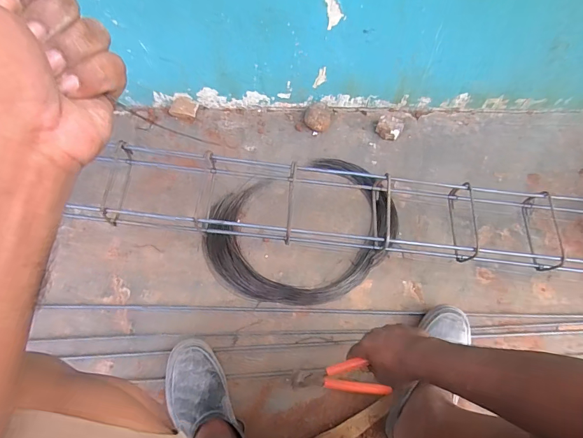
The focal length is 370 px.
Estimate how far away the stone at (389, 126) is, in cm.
94.0
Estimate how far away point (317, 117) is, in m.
0.90
